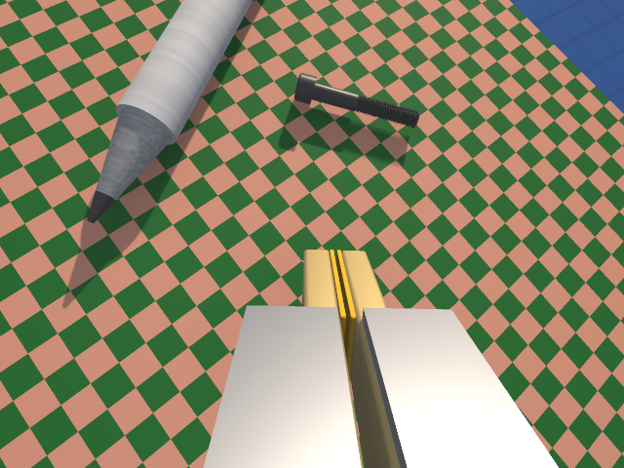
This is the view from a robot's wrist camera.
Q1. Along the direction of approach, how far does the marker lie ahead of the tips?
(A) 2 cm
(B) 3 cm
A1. A

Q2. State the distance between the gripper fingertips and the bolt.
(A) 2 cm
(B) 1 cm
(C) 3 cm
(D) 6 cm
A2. D

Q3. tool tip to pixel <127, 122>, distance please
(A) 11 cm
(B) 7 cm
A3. B

